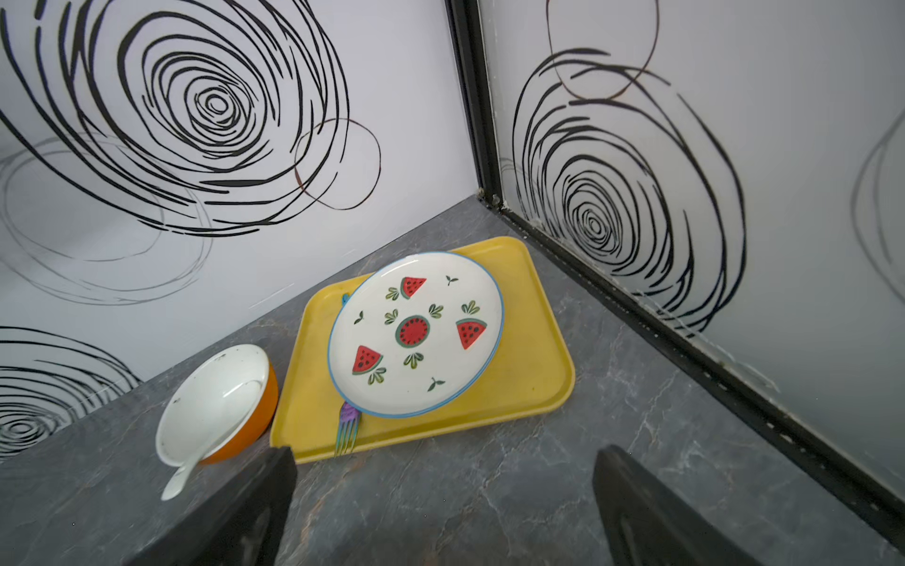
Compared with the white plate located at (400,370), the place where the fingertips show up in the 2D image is lower.
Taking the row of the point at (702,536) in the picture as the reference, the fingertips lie above it.
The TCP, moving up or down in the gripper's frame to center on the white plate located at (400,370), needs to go 5.5in down.
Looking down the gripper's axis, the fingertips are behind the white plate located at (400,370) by 7.8in.
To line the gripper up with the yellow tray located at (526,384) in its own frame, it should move 3.0in right and 4.9in down.
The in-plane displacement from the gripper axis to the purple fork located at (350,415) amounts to 3.8in left and 6.7in down.
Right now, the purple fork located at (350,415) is 10.1in from the gripper tips.
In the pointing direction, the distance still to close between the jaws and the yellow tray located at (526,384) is 6.4in.
